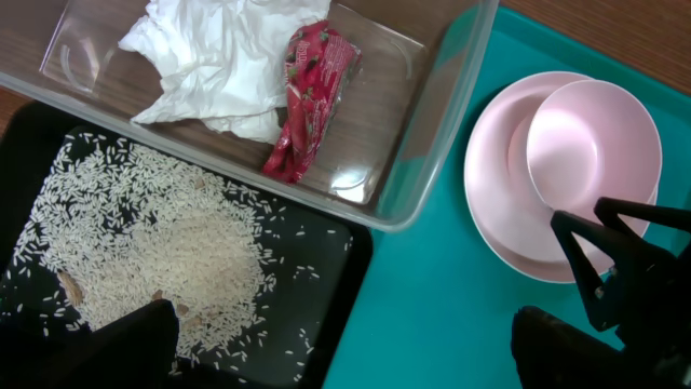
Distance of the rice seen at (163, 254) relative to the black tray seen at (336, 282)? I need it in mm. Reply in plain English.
The direct distance between the black tray seen at (336, 282) and the rice seen at (163, 254) works out to 144 millimeters.
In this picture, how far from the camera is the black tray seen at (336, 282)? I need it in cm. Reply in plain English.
The black tray seen at (336, 282) lies at roughly 30.2 centimeters from the camera.
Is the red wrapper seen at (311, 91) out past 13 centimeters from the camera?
Yes
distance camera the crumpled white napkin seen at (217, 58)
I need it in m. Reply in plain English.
The camera is separated from the crumpled white napkin seen at (217, 58) by 0.258 meters.
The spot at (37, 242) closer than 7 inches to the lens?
No
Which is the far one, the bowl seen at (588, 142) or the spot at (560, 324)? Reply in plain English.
Between the spot at (560, 324) and the bowl seen at (588, 142), the one that lies farther from the camera is the bowl seen at (588, 142).
